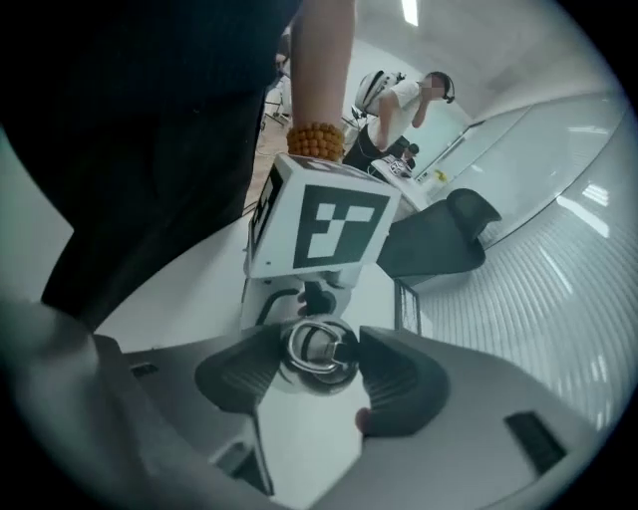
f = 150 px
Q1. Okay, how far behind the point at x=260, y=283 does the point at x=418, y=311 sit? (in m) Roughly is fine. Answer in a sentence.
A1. That's about 0.26m.

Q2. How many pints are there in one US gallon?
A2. There are 8 pints in one US gallon.

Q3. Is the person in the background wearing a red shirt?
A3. No, the person in the background is wearing a white shirt.

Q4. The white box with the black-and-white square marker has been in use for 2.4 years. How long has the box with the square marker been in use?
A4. The box with the square marker has been in use for 2.4 years.

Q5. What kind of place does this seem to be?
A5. It looks like a bright indoor room, such as an office or lab, with white walls and ceiling lights.

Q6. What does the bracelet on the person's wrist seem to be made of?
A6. Round wooden-looking beads

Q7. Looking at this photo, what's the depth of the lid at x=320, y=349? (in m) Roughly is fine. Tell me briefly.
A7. 0.09m.

